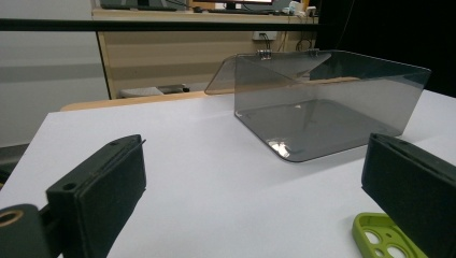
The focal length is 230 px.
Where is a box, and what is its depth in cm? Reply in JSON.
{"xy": [323, 101], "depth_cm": 24.4}
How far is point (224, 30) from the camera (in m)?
1.158
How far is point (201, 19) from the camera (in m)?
1.335
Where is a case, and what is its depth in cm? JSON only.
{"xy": [382, 242], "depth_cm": 18.5}
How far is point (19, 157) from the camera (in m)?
1.298
